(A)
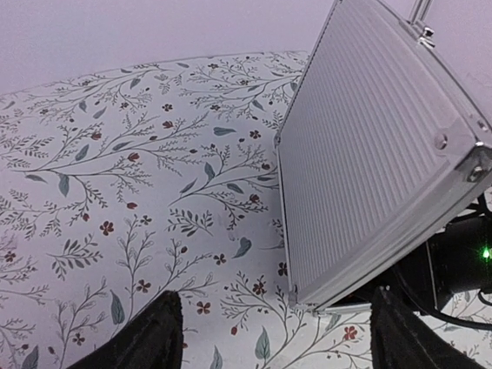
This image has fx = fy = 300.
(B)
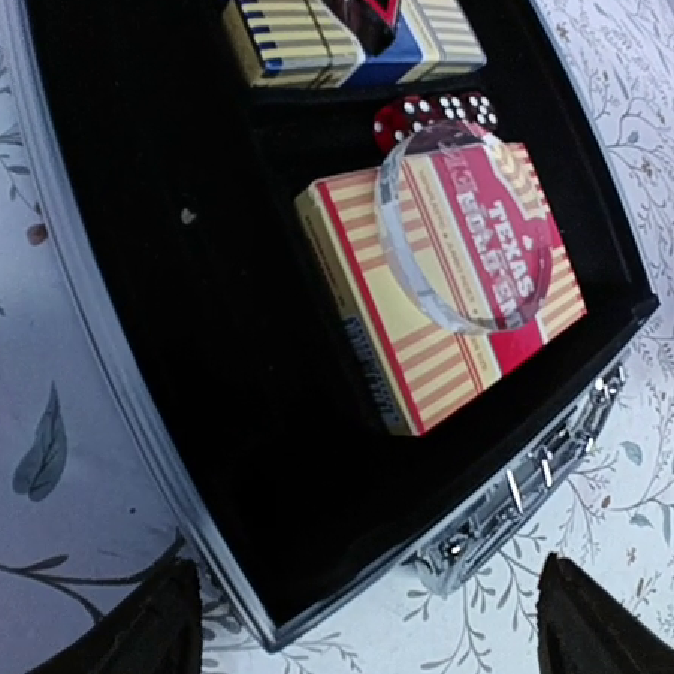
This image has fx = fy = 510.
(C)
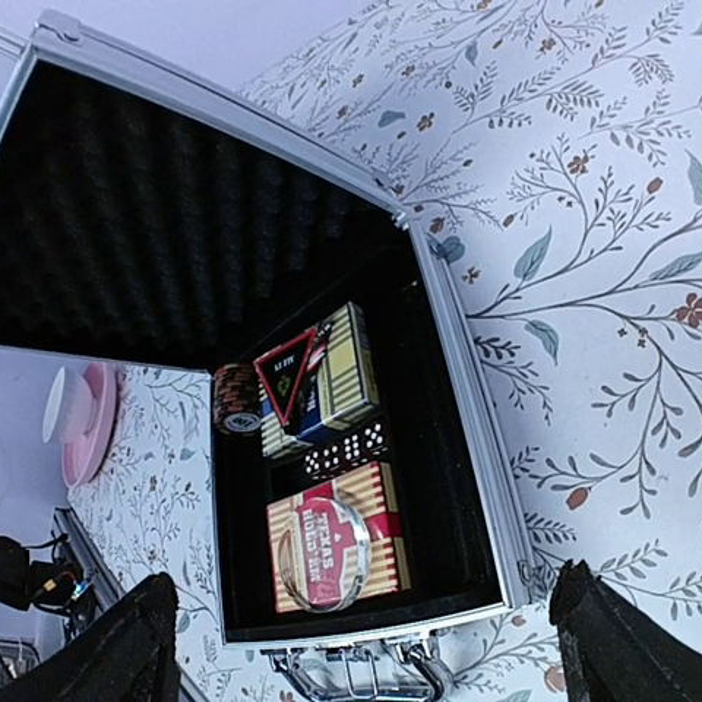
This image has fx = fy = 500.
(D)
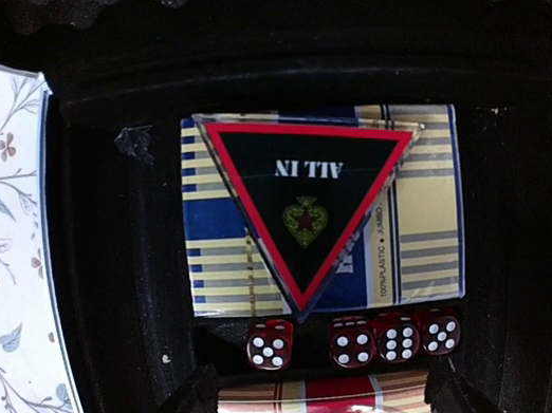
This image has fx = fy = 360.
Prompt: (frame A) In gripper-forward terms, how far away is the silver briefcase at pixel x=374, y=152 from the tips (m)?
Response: It's 0.066 m.

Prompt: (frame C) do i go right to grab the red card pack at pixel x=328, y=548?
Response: no

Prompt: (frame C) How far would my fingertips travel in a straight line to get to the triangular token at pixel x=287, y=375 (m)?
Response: It measures 0.214 m.

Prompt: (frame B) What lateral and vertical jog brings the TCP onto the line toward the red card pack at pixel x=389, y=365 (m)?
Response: That's 0.005 m right and 0.029 m up.

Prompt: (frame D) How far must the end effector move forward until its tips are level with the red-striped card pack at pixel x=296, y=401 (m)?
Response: The red-striped card pack at pixel x=296, y=401: 0.008 m.

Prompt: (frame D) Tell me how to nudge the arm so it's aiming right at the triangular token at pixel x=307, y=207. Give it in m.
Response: 0.005 m left and 0.043 m up.

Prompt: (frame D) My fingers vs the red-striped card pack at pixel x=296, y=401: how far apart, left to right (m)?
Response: Approximately 0.009 m left.

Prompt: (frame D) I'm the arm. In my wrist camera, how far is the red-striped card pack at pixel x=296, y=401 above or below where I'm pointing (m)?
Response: That's 0.022 m down, gripper frame.

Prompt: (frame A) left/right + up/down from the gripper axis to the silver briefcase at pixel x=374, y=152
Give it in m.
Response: Translate 0.048 m right and 0.029 m up.

